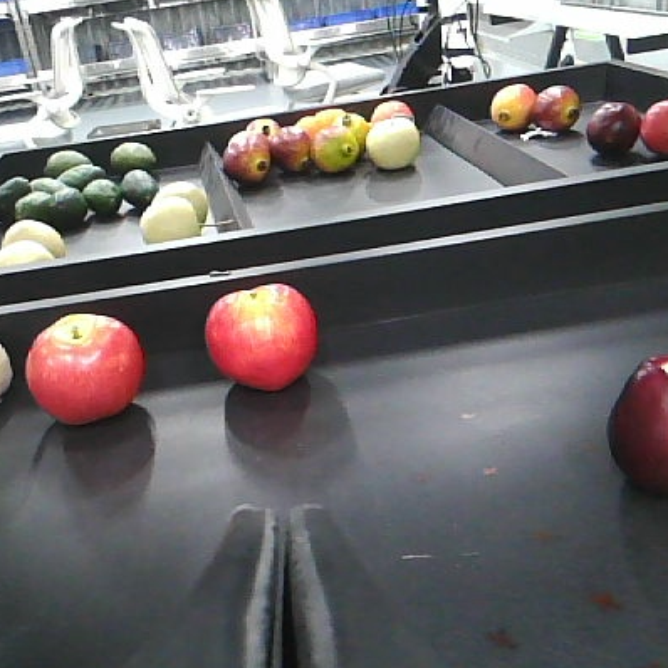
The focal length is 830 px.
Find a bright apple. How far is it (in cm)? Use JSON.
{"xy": [88, 361], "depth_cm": 69.5}
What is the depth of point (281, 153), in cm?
141.3
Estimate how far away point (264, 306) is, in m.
0.72
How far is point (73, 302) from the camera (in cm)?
81.6
